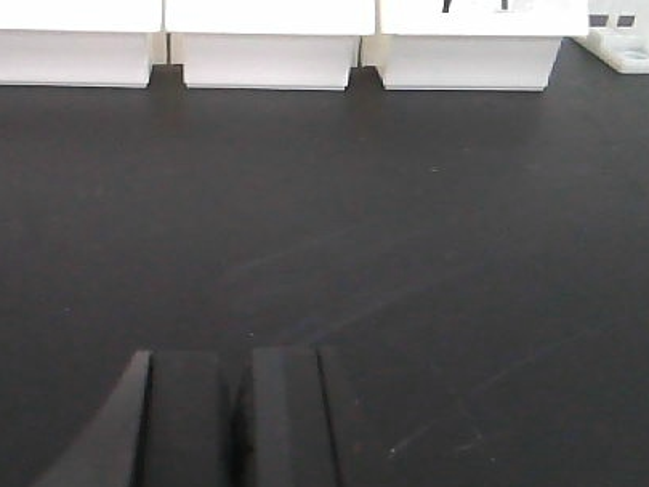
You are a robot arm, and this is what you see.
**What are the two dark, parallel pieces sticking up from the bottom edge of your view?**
My gripper's fingers

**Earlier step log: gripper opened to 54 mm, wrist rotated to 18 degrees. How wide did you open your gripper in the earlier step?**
54 mm

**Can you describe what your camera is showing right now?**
A dark, lightly scuffed work surface with a row of white containers along the far side and my dark gripper fingers at the bottom.

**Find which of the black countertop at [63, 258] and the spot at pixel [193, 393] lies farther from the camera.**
the black countertop at [63, 258]

